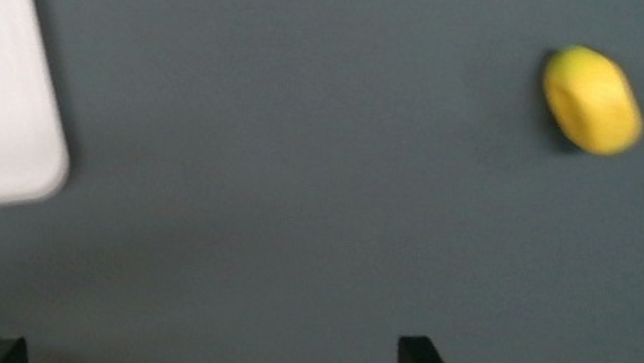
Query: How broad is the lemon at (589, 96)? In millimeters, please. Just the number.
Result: 55
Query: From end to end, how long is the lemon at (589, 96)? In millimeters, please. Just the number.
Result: 83
